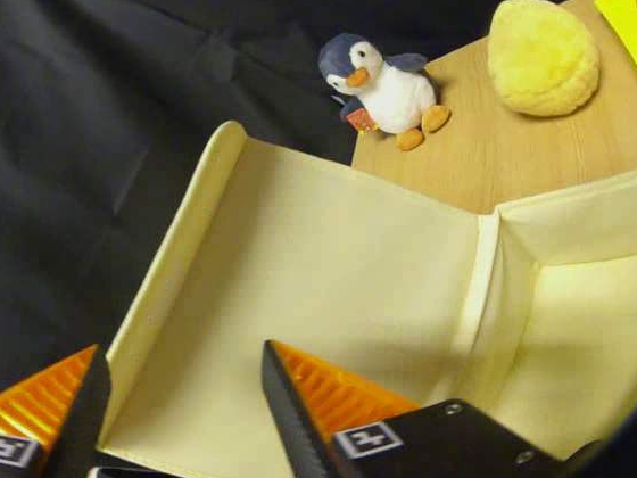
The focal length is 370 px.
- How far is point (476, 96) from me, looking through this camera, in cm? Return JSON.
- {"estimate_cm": 52.7}
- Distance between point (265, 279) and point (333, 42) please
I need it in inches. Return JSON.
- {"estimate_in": 18.2}
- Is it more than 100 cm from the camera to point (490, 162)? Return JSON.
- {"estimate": false}
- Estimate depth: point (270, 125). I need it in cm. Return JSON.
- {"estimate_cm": 90.8}
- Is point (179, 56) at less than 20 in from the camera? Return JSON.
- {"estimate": false}
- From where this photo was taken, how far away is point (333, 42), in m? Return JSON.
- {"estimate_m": 0.489}
